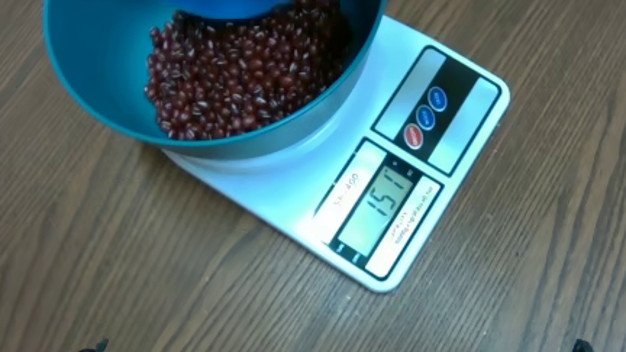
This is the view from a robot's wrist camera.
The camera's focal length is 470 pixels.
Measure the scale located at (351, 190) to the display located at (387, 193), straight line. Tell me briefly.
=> I get 2.1cm.
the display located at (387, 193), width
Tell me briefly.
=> About 2.1cm.
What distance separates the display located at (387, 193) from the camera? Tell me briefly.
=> Estimated at 27.6cm.
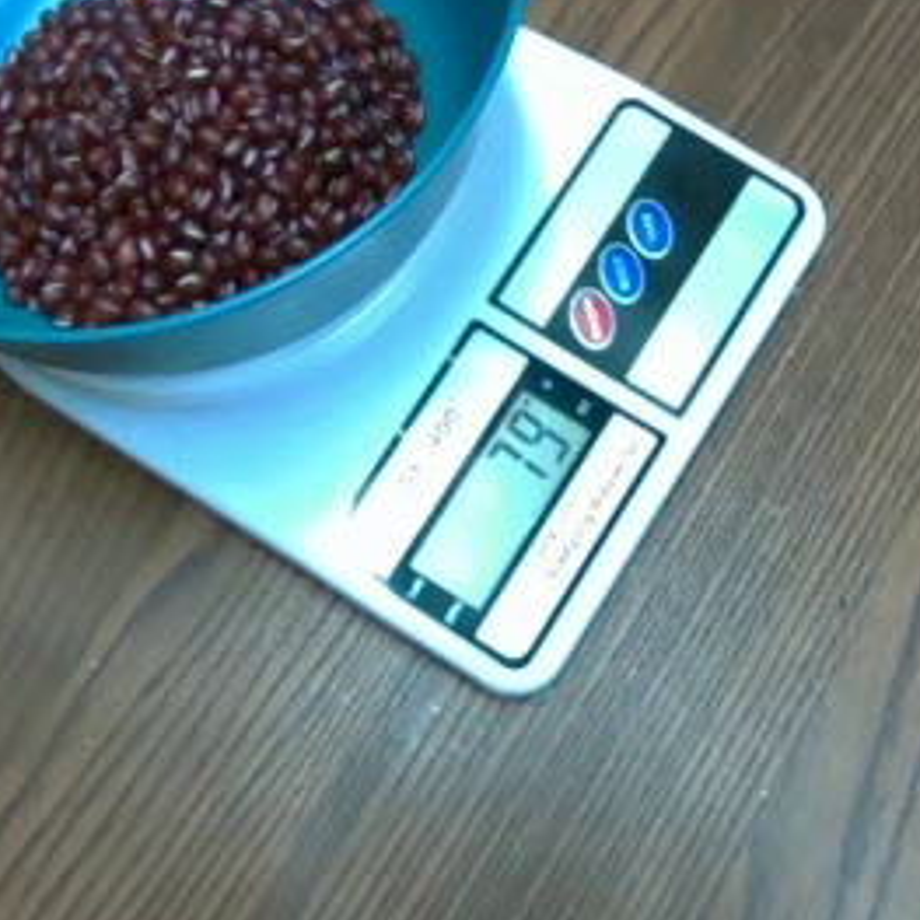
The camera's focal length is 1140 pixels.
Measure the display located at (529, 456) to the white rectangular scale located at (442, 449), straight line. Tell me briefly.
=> I get 2.1cm.
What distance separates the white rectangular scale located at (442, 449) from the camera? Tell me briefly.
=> Estimated at 27.6cm.
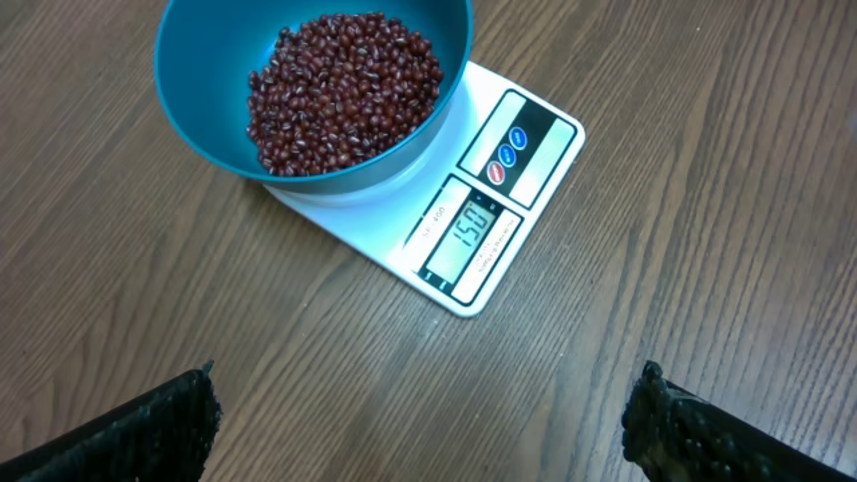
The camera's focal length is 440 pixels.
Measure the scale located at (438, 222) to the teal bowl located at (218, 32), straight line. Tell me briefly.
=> I get 17.6cm.
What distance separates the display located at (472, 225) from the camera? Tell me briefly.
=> Estimated at 27.6cm.
